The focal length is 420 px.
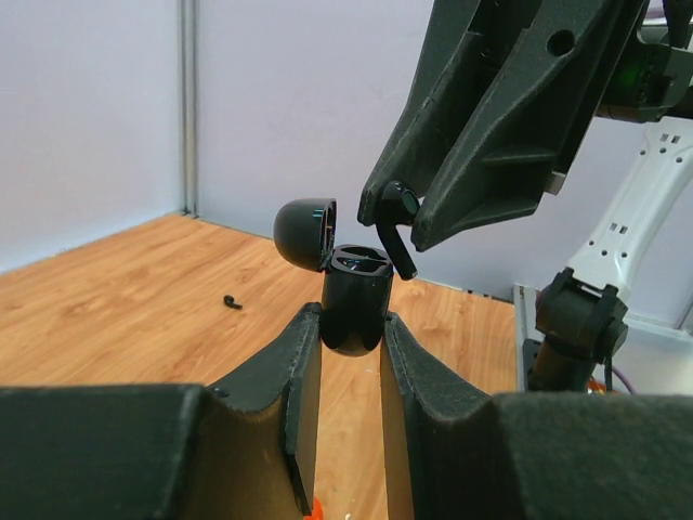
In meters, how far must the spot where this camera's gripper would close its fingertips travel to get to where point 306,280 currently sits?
0.56

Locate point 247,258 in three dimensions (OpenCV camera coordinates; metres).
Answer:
(-0.188, -0.010, 0.751)

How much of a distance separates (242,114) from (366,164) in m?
0.28

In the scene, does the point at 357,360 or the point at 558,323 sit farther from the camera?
the point at 357,360

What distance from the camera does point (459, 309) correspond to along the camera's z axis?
0.69 m

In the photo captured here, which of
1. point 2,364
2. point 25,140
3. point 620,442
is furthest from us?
point 25,140

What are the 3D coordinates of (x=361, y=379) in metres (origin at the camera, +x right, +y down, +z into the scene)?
(0.009, 0.136, 0.496)

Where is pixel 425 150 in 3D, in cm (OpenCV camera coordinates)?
(2.5, -3.9, 14.7)

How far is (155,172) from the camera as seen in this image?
0.86m

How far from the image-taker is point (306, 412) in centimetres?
9.7

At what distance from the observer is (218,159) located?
924mm

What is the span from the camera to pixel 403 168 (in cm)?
14.0

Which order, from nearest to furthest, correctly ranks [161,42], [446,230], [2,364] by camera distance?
[446,230], [2,364], [161,42]

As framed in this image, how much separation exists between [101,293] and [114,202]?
0.27m

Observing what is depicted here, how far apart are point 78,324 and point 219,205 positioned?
499mm

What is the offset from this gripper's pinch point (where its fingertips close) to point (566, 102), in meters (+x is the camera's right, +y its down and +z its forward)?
(0.079, -0.078, 0.004)

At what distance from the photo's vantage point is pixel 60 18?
60.5cm

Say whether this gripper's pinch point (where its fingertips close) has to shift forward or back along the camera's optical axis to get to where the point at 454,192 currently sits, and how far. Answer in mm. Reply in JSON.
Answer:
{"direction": "back", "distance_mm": 20}

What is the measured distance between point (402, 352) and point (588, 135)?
2.423 feet

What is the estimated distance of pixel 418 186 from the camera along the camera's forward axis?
15.2 centimetres

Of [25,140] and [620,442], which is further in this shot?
[25,140]

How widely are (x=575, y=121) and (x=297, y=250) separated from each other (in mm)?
127

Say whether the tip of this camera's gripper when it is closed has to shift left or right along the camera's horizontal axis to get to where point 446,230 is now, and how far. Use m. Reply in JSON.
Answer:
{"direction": "right", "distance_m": 0.031}

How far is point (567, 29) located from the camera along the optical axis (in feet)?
0.44

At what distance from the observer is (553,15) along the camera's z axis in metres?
0.14

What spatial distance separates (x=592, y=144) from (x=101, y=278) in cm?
80.3

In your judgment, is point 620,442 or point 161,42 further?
point 161,42
